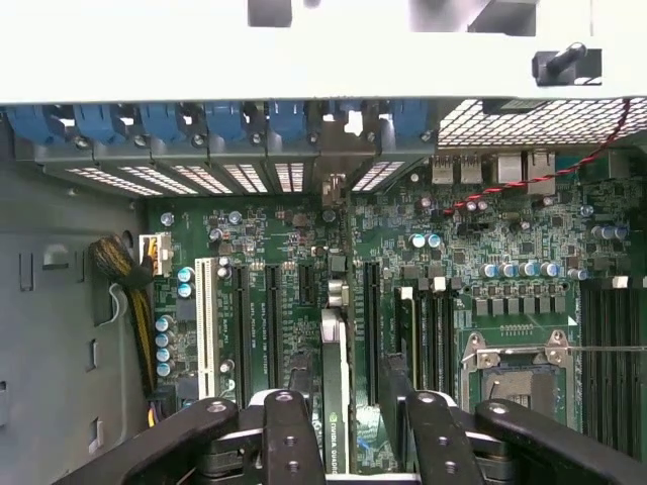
How far away from the viewer does the green motherboard located at [485, 254] sit? About 10.1 inches.
Which object has the greater depth, the spot at [592, 87] or the spot at [112, 314]? The spot at [112, 314].
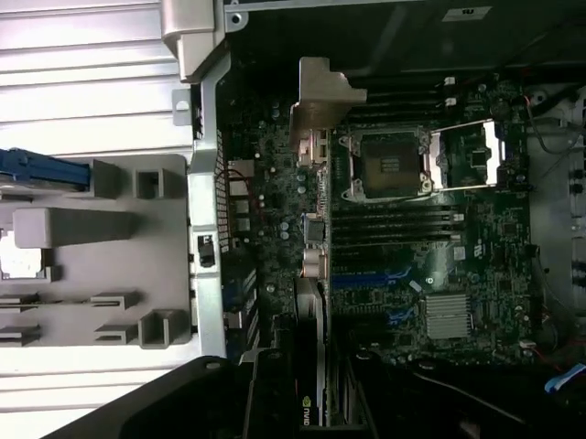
How far away from the viewer does the spot at [112, 152] sit? About 15.7 inches.
Which object has the greater depth, the spot at [282, 383] or the spot at [68, 337]? The spot at [68, 337].
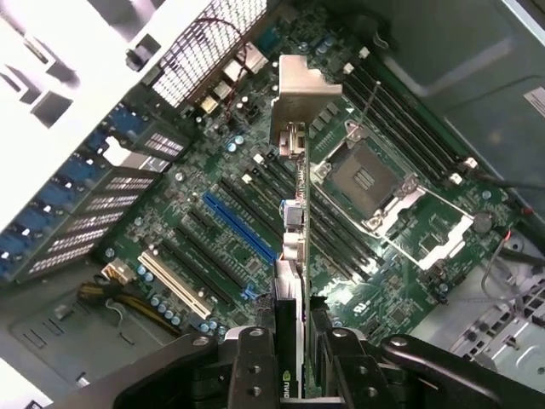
How far away from the viewer does the gpu located at [290, 243] sit? About 5.9 inches.
Which object has the greater depth, the spot at [216, 130] or the spot at [480, 22]? The spot at [216, 130].
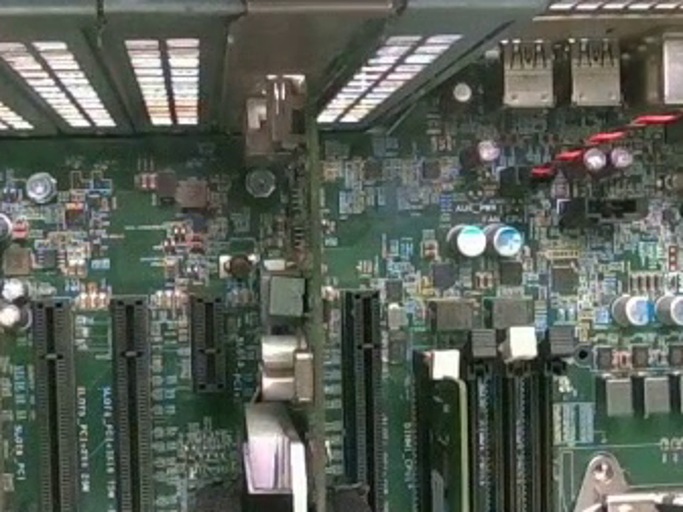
How far away from the viewer does the motherboard located at [606, 265] sit? About 9.1 inches.
Which object has the greater depth, the spot at [5, 267] or the card located at [279, 450]? The spot at [5, 267].
